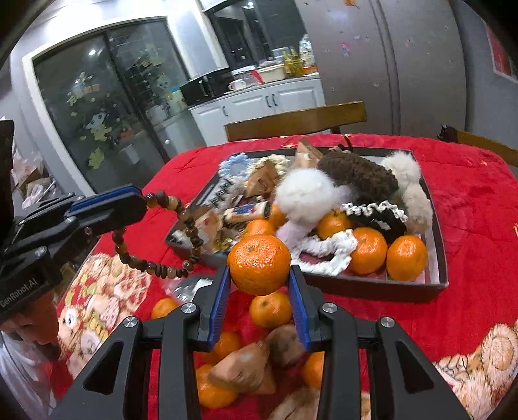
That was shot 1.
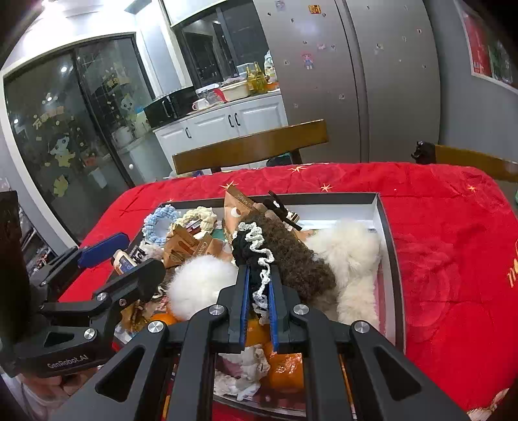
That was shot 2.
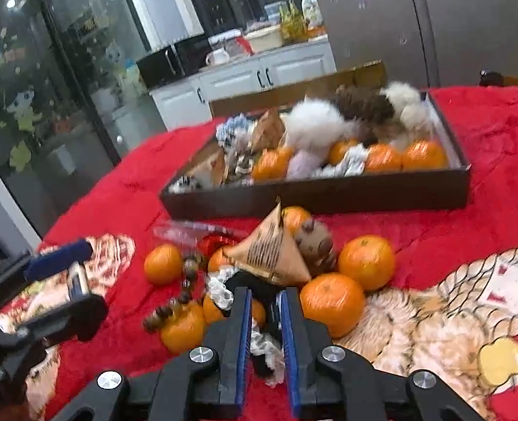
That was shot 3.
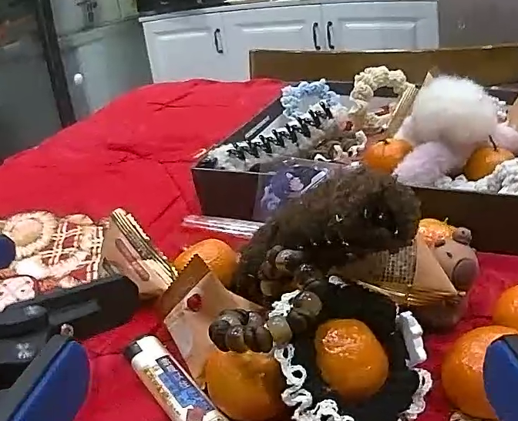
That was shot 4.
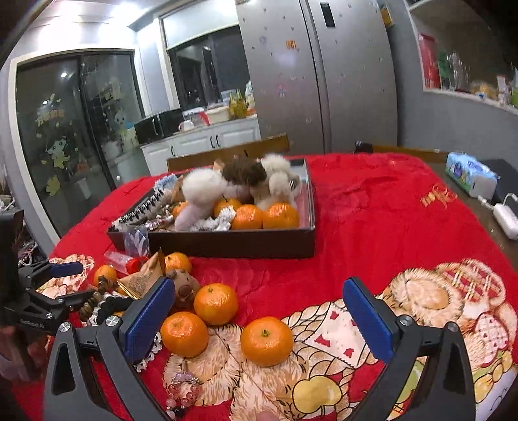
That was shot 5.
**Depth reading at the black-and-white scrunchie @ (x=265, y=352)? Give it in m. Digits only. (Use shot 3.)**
0.133

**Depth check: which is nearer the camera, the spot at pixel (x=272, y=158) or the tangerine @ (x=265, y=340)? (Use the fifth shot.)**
tangerine @ (x=265, y=340)

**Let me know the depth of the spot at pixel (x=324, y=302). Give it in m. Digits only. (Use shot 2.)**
0.104

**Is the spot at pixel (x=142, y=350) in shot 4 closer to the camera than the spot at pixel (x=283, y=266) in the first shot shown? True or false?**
false

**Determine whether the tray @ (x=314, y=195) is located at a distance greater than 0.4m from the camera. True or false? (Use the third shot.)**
false

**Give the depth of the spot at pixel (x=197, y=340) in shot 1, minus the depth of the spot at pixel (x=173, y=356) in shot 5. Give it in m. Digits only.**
-0.069

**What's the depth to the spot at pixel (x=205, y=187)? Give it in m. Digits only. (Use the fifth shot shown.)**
0.242

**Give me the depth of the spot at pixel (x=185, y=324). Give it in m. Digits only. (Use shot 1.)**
0.067

